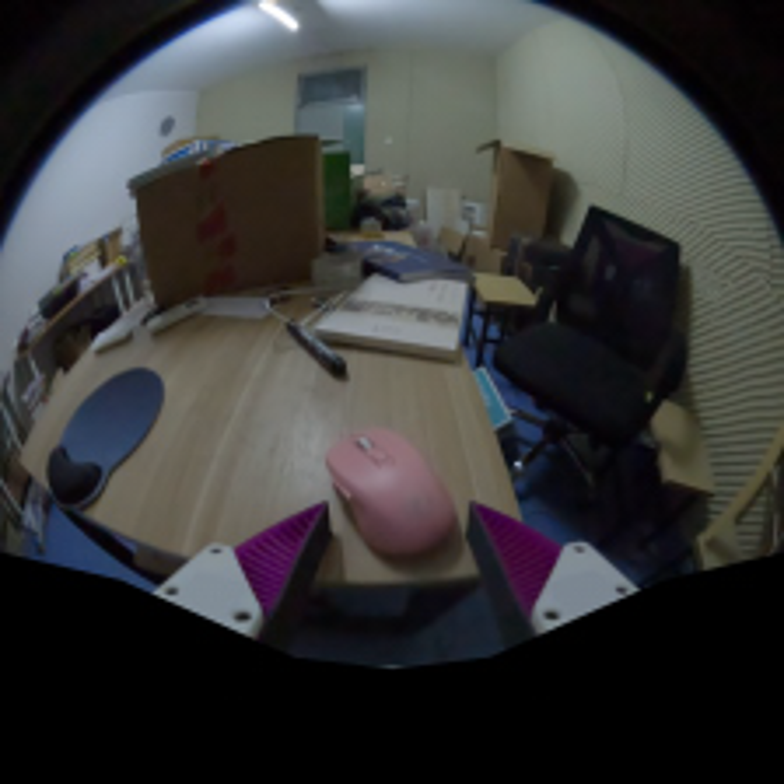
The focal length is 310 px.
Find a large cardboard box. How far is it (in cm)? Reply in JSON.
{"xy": [229, 211], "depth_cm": 45.0}
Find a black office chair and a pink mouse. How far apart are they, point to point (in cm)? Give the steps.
Black office chair: at (596, 344), depth: about 93.9 cm
Pink mouse: at (393, 491), depth: about 17.8 cm
Difference across the image: about 78.9 cm
Depth difference = 93.9 - 17.8 = 76.1 cm
Total distance = sqrt(difference across the image^2 + depth difference^2) = sqrt(78.9^2 + 76.1^2) = 109.6 cm
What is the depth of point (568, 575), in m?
0.08
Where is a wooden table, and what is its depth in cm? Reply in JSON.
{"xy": [246, 421], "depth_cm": 27.1}
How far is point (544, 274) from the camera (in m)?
1.47
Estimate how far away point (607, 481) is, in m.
1.02
